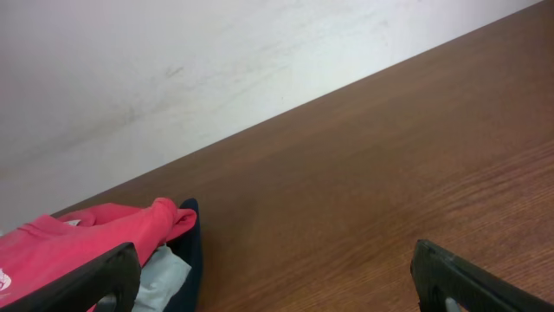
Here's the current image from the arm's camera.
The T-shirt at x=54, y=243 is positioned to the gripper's left.
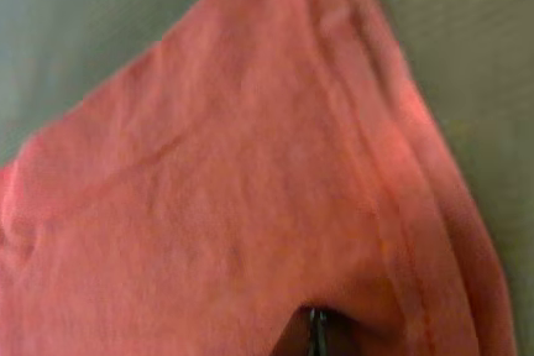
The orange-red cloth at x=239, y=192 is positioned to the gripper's left.
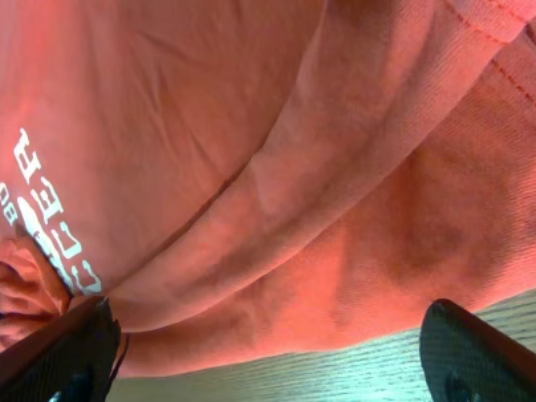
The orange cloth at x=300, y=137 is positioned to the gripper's right.
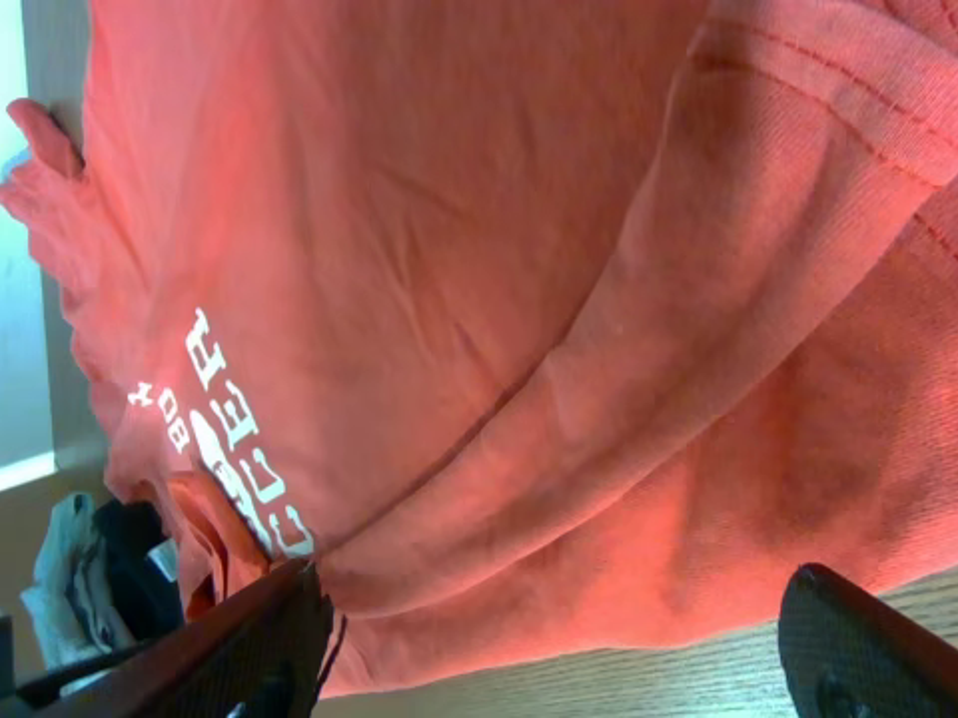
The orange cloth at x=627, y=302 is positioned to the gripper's right.
